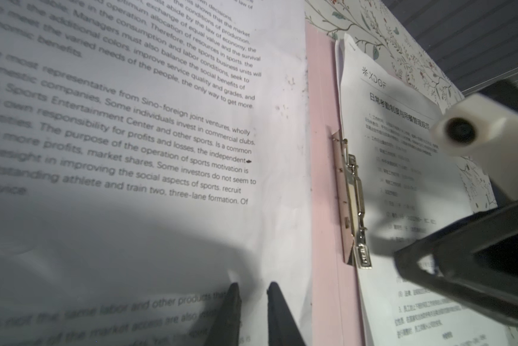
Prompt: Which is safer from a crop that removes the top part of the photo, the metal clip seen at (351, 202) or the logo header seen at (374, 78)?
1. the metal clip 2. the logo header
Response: 1.

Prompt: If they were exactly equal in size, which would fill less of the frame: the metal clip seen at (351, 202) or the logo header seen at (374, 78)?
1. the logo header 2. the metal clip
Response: 1.

